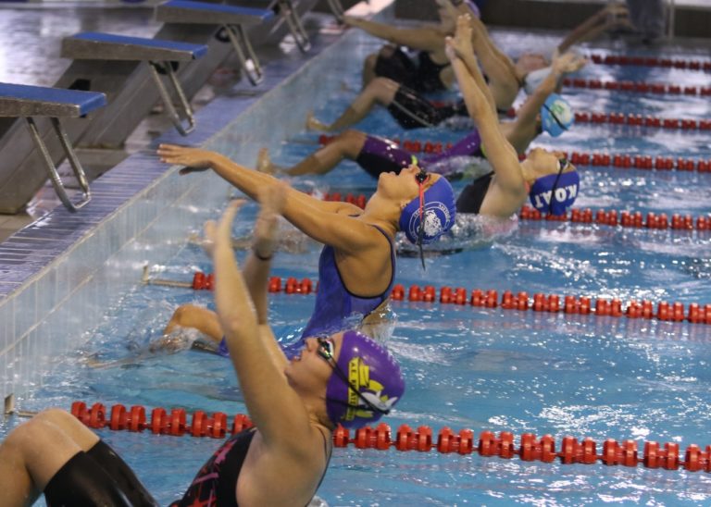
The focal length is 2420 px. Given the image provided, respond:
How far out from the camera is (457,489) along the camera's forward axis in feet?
25.6

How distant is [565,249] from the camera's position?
1347 cm

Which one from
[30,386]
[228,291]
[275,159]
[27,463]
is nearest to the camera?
[228,291]

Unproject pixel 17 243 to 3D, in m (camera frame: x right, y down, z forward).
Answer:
(-1.35, -0.04, 9.63)

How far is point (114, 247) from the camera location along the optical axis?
35.4 feet

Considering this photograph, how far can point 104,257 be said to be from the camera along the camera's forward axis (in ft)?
34.6

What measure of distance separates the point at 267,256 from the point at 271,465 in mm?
714

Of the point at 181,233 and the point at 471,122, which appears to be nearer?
the point at 181,233

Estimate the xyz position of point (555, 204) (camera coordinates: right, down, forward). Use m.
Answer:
(1.02, -0.25, 12.26)

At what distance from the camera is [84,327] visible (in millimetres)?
10078

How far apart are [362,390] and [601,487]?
122 inches

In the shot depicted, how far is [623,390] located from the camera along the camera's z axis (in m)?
9.66

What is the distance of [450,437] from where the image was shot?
329 inches

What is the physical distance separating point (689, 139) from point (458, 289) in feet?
25.5

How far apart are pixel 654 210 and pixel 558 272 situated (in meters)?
2.65

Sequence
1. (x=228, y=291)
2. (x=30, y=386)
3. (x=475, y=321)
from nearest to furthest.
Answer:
(x=228, y=291)
(x=30, y=386)
(x=475, y=321)

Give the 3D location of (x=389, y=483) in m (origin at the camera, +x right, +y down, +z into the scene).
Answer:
(0.11, 0.75, 7.83)

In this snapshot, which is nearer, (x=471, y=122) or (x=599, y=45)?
(x=471, y=122)

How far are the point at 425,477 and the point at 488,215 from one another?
467cm

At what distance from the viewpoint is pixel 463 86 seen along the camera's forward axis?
11.6 metres

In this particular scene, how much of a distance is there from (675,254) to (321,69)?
7615mm

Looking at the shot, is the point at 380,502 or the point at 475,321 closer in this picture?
the point at 380,502

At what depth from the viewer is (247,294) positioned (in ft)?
15.8
